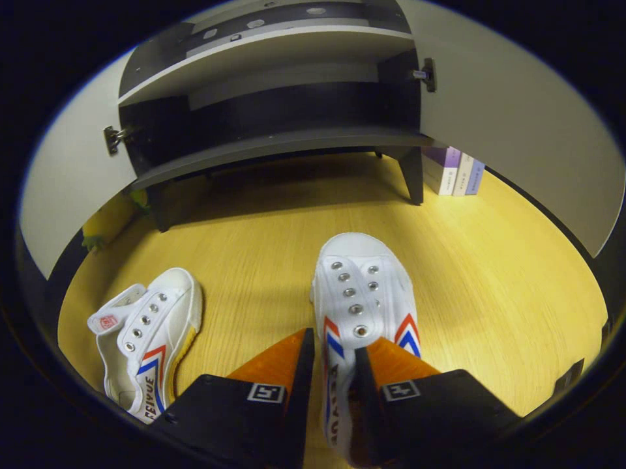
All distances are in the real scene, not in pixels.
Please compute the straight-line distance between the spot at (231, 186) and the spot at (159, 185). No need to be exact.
19 centimeters
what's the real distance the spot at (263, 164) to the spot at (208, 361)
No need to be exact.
55 centimeters
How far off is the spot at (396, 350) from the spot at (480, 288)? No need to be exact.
17 centimeters
